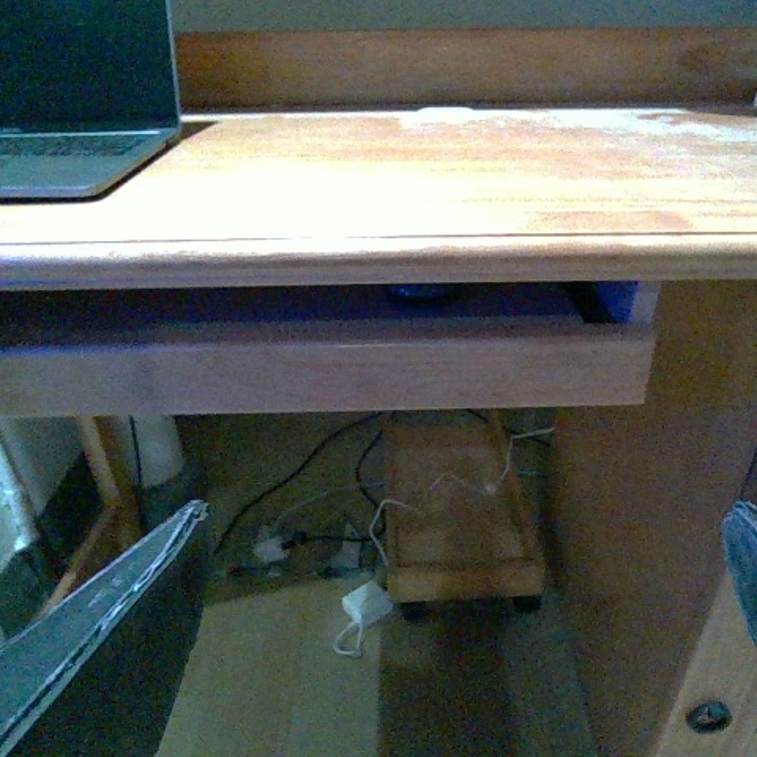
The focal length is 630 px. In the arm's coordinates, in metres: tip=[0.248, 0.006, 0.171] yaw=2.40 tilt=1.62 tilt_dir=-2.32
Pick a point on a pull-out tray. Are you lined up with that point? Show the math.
Pull-out tray: pixel (287, 366)
Where the gripper would land if lowered vertically: (459, 698)
Error right in the image ≈ -0.082 m
Error up in the image ≈ 0.249 m
Image right, in the arm's axes = (cos(yaw), sin(yaw)) = (cos(2.40), sin(2.40)) = (-0.737, 0.675)
Image up, in the arm's axes = (-sin(yaw), cos(yaw)) = (-0.675, -0.737)
Move = error right · image right + error up · image up = -0.082 · (-0.737, 0.675) + 0.249 · (-0.675, -0.737) = (-0.108, -0.239) m
New position = tip + move = (0.248, 0.006) + (-0.108, -0.239) = (0.140, -0.233) m
Length of the move = √((-0.108)² + (-0.239)²) = 0.262 m
Lined up (within 0.02 m)? 0.262 ≥ 0.02, so no
